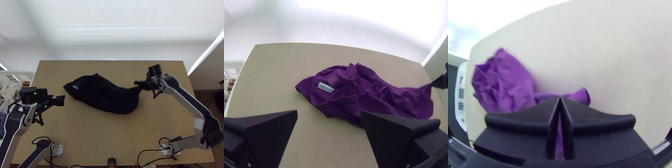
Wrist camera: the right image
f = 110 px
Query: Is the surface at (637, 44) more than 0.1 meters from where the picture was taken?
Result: yes
